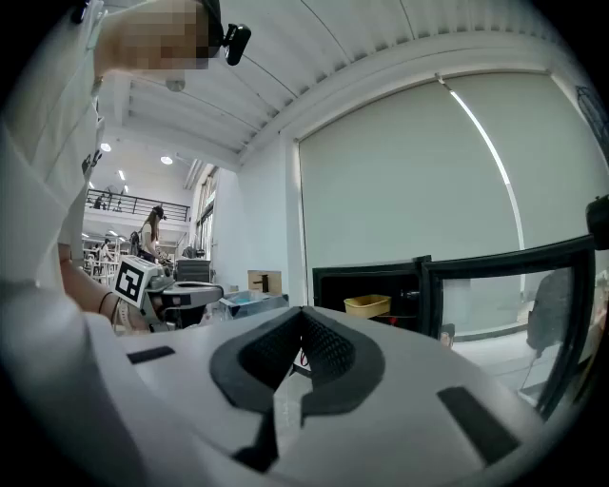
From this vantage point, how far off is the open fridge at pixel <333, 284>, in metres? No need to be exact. Around 0.5 m
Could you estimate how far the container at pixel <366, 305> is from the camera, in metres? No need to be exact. Around 0.4 m
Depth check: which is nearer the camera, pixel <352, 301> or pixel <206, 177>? Pixel <352, 301>
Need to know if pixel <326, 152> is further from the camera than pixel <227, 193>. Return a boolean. False
